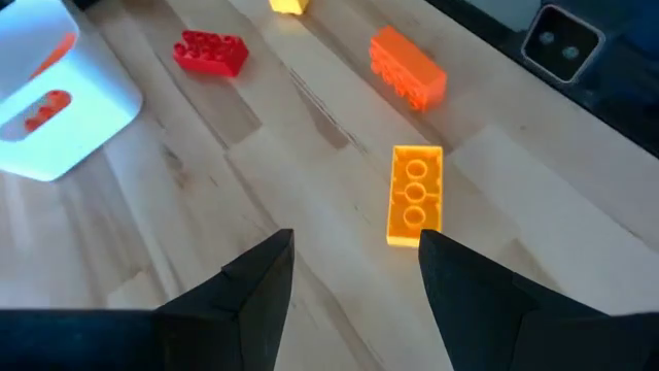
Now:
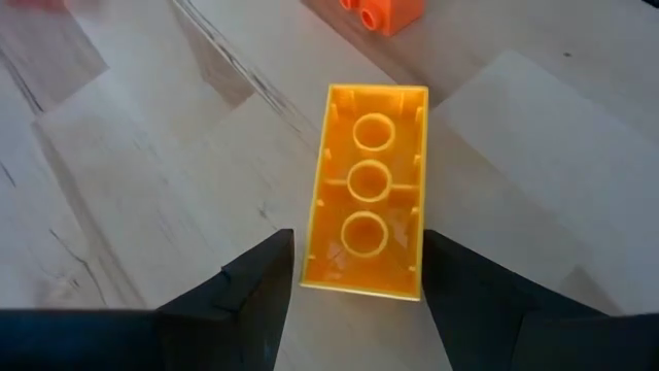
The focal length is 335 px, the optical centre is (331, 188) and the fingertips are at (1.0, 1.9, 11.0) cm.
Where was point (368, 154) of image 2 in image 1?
[414, 179]
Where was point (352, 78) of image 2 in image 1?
[403, 138]
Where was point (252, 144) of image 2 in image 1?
[349, 172]
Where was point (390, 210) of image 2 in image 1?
[425, 205]
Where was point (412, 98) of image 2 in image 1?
[434, 152]
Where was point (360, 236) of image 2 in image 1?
[412, 217]
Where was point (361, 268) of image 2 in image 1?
[413, 233]
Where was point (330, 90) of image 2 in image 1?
[393, 148]
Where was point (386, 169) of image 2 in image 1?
[423, 186]
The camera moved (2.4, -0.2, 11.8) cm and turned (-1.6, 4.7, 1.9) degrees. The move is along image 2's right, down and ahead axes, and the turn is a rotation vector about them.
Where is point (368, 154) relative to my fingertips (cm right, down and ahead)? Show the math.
Same point in image 1: (414, 179)
Lens distortion: small, but the shift is too small to rely on once the turn is undone
Estimated depth ≈ 10.1 cm
Right of the camera = (x - centre x) × depth / focal length = (368 - 331) × 10.1 / 335 = 1.1 cm
Down from the camera = (y - centre y) × depth / focal length = (154 - 188) × 10.1 / 335 = -1.0 cm
Offset = (right, down, depth) - fingertips = (1.1, -1.0, 10.1) - (1.0, 1.9, 11.0) = (0.1, -2.9, -0.9) cm
Between the fingers? no
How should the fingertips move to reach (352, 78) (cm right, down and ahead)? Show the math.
Same point in image 1: (403, 138)
Lens distortion: small
Corrected for the turn = (403, 138) rotated by (1.6, -4.7, -1.9) degrees = (373, 127)
Shift in y = 127 - 78 = 49 px
Pixels from centre = 127 - 188 = -61 px
Depth = (focal length × move down - pixels from centre × move ahead) / shift = (335 × (-0.2) - (-61) × 11.8) / 49 = (-67 - (-719.8)) / 49 = 652.8 / 49 = 13.3 cm
Right of the camera = (x - centre x) × depth / focal length = (352 - 331) × 13.3 / 335 = 0.8 cm
Down from the camera = (y - centre y) × depth / focal length = (78 - 188) × 13.3 / 335 = -4.4 cm
Offset = (right, down, depth) - fingertips = (0.8, -4.4, 13.3) - (1.0, 1.9, 11.0) = (-0.2, -6.3, 2.3) cm
Between the fingers? no
